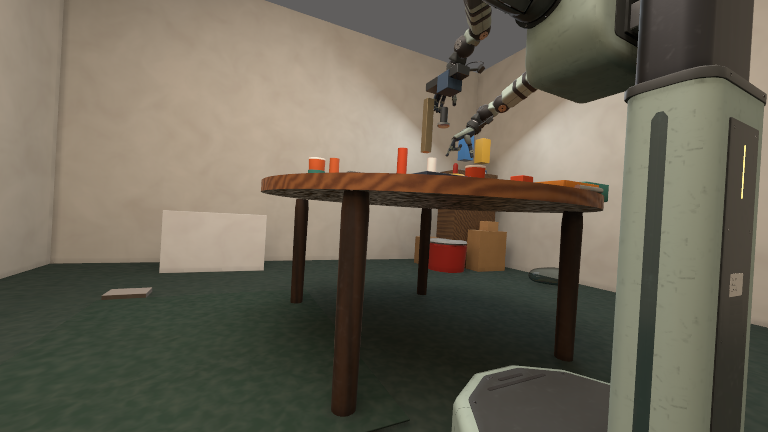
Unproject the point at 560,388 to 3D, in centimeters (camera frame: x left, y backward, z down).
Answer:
(-41.9, -71.2, 40.9)

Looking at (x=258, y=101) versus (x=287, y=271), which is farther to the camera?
(x=258, y=101)

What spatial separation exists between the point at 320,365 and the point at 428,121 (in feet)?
3.435

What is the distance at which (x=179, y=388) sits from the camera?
1006mm

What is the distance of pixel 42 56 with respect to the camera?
247.8 centimetres

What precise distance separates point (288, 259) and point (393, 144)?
6.860ft

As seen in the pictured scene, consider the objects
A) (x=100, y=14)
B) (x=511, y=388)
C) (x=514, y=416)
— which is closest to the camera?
(x=514, y=416)

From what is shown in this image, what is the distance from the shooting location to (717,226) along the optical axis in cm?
39.4

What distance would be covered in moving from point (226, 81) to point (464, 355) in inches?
139.89

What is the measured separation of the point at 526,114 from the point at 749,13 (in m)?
3.925

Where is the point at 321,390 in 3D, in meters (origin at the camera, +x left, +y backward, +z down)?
(0.217, -1.043, 0.606)

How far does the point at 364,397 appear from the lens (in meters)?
1.018

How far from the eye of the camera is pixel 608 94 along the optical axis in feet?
2.120

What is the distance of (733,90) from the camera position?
0.404 meters

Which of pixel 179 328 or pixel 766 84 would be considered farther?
pixel 766 84

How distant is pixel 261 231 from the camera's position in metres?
2.970

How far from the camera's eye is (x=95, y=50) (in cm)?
282.5

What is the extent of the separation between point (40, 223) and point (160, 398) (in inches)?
110.70

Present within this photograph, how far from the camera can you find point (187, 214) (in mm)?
2696

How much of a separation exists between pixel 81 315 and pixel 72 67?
2573 mm

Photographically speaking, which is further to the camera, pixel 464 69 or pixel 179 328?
pixel 179 328

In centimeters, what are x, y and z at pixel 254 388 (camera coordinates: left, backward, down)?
(44.5, -103.1, 59.3)

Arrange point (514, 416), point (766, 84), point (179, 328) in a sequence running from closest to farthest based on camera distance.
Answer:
point (514, 416) < point (179, 328) < point (766, 84)
